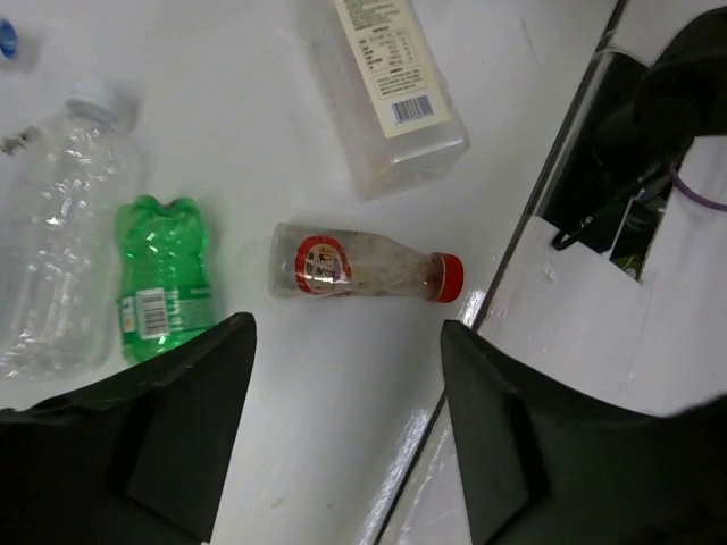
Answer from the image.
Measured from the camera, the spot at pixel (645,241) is 44 centimeters away.
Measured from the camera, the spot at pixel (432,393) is 37 centimeters away.
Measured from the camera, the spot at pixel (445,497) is 36 centimeters away.
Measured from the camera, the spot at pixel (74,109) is 34 centimeters away.
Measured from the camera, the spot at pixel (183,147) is 36 centimeters away.
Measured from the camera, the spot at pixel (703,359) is 43 centimeters away.
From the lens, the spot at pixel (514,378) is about 9 centimeters away.
